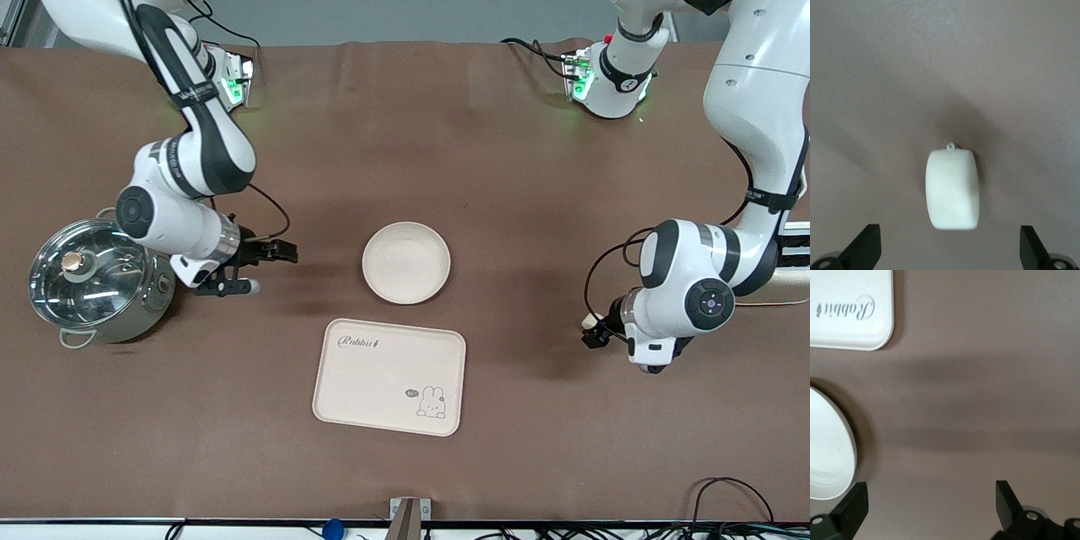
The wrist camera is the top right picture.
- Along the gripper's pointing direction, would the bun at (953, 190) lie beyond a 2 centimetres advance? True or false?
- false
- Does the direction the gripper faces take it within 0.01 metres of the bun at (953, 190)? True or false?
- false
